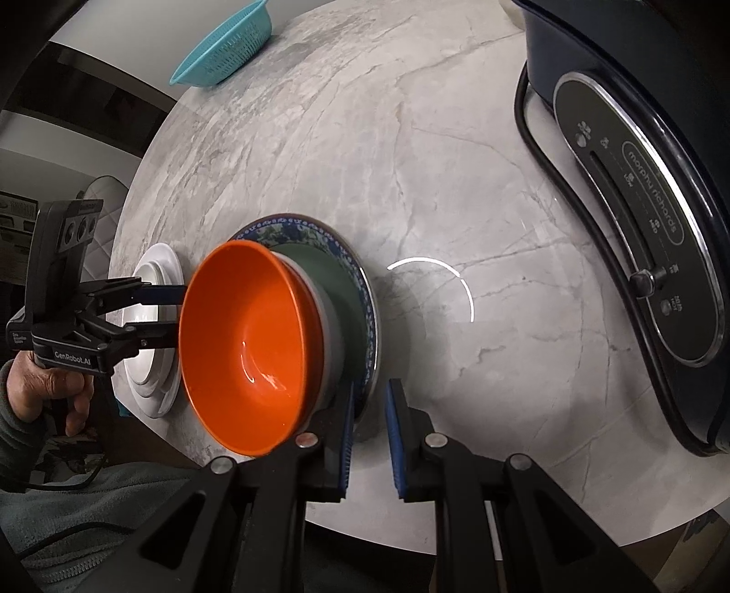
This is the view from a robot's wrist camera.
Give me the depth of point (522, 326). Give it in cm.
14.3cm.
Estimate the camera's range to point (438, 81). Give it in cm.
17.4cm.
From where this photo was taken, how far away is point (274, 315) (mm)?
161mm.
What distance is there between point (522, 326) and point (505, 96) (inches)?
7.2in.
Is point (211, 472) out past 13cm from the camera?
No.
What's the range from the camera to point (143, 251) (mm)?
356mm.
